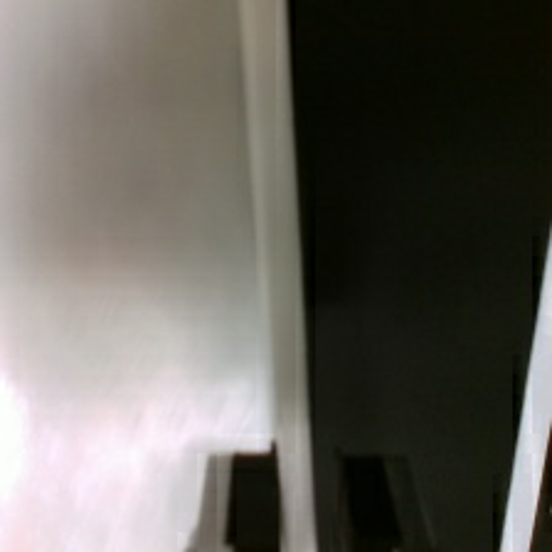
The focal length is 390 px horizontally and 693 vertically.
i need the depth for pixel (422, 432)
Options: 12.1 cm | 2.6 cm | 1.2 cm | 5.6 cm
12.1 cm
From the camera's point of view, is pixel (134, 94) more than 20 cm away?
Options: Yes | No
No
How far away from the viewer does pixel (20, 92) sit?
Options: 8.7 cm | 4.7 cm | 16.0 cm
8.7 cm
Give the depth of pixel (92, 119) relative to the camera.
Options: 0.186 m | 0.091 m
0.091 m
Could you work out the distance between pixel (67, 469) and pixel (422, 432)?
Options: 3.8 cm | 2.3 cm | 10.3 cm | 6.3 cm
10.3 cm
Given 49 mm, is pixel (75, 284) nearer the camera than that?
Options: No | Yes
No
